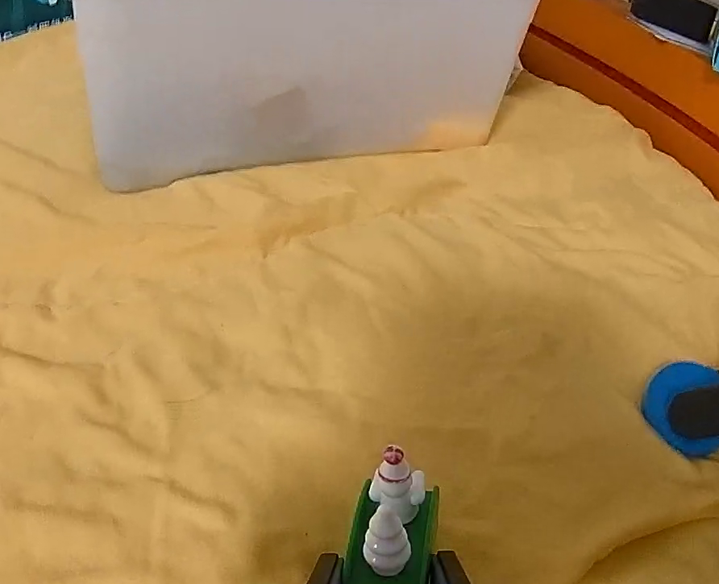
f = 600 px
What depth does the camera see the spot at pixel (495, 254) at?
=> Its depth is about 27.9 centimeters.
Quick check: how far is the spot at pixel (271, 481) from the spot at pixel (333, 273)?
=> They're about 10.3 centimeters apart.
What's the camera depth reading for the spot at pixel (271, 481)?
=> 18.1 centimeters.
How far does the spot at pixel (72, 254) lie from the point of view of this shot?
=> Approximately 25.6 centimeters.
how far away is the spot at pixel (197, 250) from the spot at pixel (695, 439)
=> Around 21.8 centimeters.
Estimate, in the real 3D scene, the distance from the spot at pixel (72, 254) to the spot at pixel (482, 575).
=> It's about 22.0 centimeters.
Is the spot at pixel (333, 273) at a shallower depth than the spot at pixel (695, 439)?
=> No.
